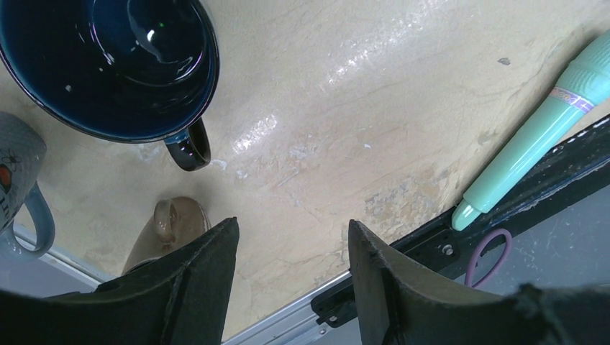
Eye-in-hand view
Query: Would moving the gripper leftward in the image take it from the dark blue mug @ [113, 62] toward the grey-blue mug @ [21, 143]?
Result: yes
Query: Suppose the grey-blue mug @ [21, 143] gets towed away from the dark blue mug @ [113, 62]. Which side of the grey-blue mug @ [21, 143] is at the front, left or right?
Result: left
